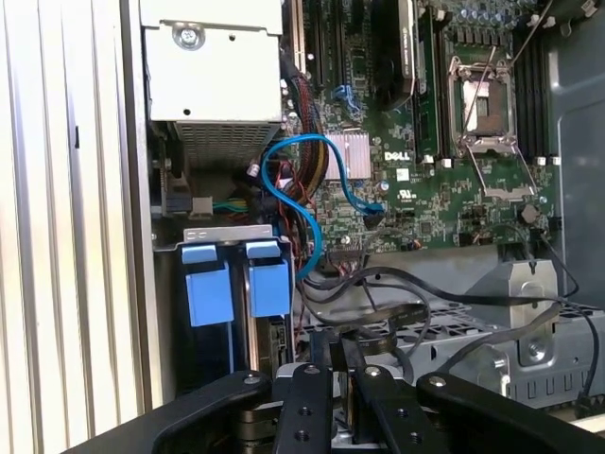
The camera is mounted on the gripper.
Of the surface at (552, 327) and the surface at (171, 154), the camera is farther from the surface at (552, 327).
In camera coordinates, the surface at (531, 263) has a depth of thirty centimetres.
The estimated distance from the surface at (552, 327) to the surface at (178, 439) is thirty-three centimetres.
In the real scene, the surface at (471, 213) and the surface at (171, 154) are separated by thirty centimetres, point to point.
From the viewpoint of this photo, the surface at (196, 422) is nine centimetres away.
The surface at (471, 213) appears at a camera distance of thirty-eight centimetres.
